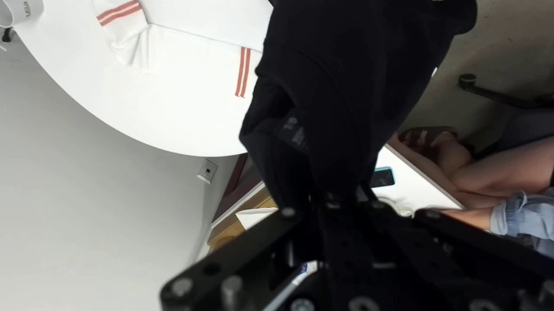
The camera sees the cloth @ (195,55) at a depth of 0.807 m.
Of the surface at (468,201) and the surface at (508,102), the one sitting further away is the surface at (508,102).
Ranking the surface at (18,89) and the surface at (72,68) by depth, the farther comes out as the surface at (18,89).
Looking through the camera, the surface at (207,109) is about 0.906 m away.
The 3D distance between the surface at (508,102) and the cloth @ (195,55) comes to 1.379 m.
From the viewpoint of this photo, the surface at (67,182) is 1.063 m away.
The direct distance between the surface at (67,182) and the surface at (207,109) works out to 0.570 m.
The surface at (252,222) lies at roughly 1.036 m from the camera.
